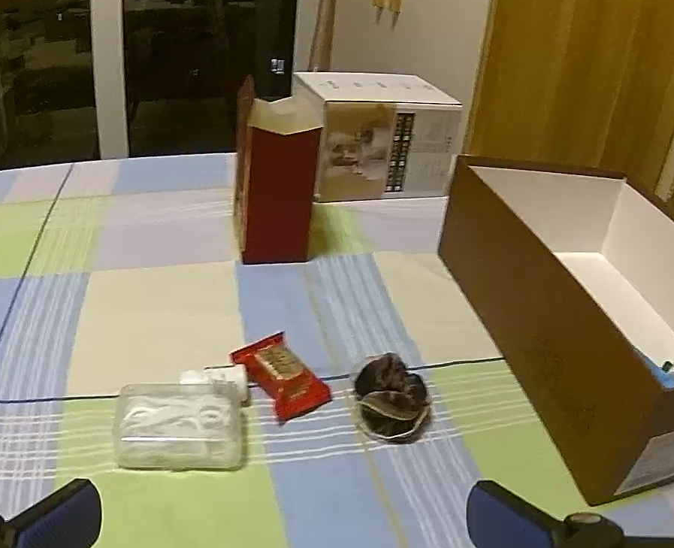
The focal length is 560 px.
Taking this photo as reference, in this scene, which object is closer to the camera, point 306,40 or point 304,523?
point 304,523

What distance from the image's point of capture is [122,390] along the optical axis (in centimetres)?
36.1

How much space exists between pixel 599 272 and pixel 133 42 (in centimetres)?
158.5

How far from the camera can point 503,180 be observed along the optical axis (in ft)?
1.906

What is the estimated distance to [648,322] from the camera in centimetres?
56.1

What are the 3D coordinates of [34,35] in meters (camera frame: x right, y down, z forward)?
(-0.964, -0.824, 1.539)

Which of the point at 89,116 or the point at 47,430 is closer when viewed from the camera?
the point at 47,430

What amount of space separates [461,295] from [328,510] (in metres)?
0.289

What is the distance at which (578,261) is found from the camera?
647mm

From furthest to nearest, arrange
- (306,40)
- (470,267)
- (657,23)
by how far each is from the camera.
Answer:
(306,40) > (657,23) > (470,267)

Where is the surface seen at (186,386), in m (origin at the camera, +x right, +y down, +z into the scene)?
(-0.104, 0.077, 0.373)

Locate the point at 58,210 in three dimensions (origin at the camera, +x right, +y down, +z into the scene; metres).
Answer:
(-0.330, -0.085, 0.613)

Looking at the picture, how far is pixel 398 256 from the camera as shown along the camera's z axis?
0.602 metres

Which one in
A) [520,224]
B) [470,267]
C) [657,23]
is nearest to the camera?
[520,224]

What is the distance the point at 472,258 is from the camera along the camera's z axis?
1.760 ft

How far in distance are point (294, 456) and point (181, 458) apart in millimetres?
78

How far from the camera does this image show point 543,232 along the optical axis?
63.6cm

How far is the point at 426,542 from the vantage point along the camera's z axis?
0.319 meters

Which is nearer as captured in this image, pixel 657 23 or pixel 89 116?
pixel 657 23

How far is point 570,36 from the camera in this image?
823 millimetres

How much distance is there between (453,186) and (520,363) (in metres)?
0.202

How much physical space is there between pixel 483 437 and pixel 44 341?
0.368 m

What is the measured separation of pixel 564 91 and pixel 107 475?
899 mm
